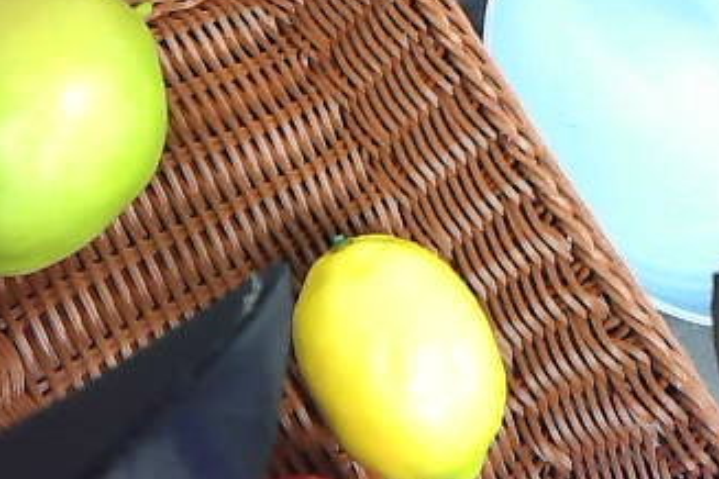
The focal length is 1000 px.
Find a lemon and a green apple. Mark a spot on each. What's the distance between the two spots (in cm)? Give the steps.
Lemon: pixel (392, 335), depth ≈ 28.4 cm
Green apple: pixel (16, 108), depth ≈ 25.0 cm
Gap in the image plane ≈ 11.1 cm
Depth gap = 28.4 − 25.0 = 3.4 cm
Distance = √(gap in the image plane² + depth gap²) = √(11.1² + 3.4²) = 11.6 cm
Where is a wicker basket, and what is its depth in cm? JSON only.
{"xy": [344, 104], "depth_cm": 36.3}
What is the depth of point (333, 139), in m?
0.360
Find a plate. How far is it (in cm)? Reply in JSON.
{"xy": [711, 124], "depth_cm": 45.3}
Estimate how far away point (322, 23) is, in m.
0.363
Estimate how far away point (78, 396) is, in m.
0.095
